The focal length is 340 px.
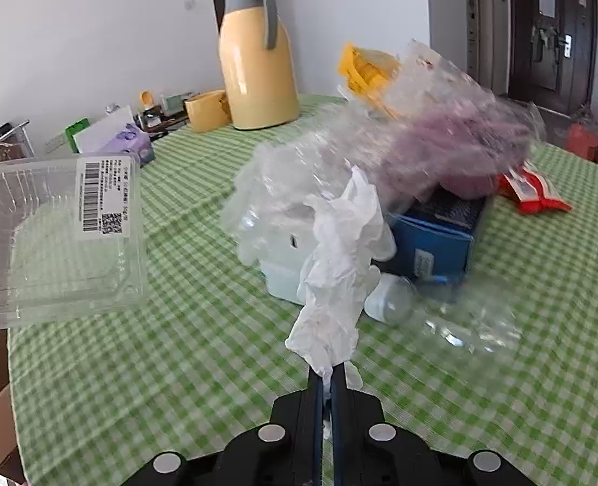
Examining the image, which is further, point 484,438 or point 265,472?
point 484,438

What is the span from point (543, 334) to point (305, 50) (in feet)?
12.316

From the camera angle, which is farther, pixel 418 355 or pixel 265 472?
pixel 418 355

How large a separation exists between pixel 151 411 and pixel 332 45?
3500 mm

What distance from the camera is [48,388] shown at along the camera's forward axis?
21.2 cm

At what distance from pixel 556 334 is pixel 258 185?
23.2cm

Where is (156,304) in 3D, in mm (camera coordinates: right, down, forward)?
(-126, 51, 273)

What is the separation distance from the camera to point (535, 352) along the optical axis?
6.94 inches

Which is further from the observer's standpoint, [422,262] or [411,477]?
[422,262]

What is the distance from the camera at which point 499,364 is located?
0.582 feet

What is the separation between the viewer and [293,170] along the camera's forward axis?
19.8 centimetres

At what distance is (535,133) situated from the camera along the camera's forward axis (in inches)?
6.65

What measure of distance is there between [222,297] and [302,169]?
129 millimetres

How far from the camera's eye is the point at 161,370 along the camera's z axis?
216 mm

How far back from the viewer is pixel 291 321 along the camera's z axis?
0.236 meters

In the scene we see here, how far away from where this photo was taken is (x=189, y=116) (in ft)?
2.267

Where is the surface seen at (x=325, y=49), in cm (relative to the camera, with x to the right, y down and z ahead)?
(23.1, -200.4, 305.2)
